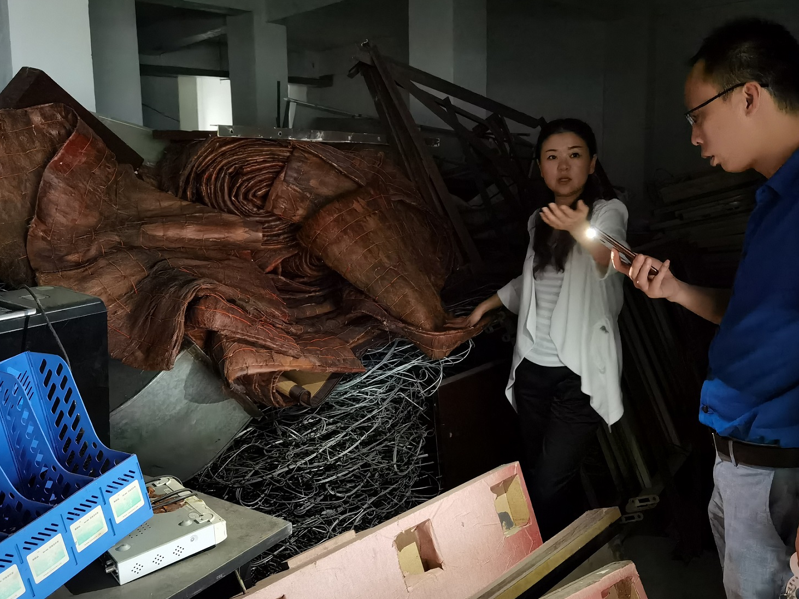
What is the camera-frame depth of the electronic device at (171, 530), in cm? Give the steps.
Edge pixels: (105, 570), (223, 518)
Physical size across the line of sight: about 25.1 cm
Size in the image = sqrt((223 - 105)^2 + (570 - 518)^2) = 129 px
Focal length: about 710 px
Distance from the camera = focal length * physical size / size in the image = 710 * 25.1 / 129 = 138.1 cm
